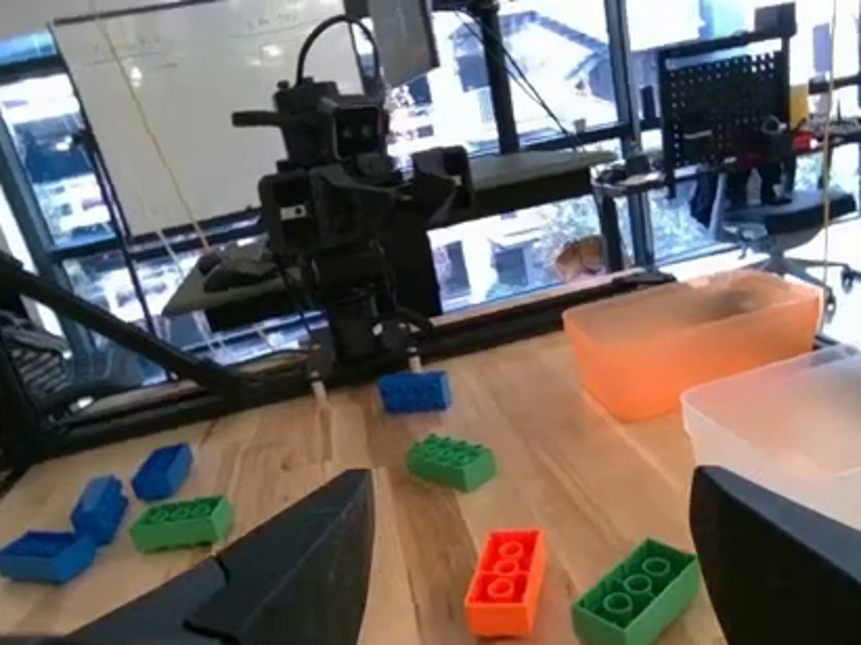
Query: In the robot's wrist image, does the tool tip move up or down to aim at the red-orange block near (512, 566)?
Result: Down
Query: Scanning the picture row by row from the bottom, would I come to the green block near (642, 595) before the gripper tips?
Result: Yes
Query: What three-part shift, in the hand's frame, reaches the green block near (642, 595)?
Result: 7.0 cm right, 15.6 cm down and 17.2 cm forward
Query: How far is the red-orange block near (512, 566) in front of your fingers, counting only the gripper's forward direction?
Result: 21.1 cm
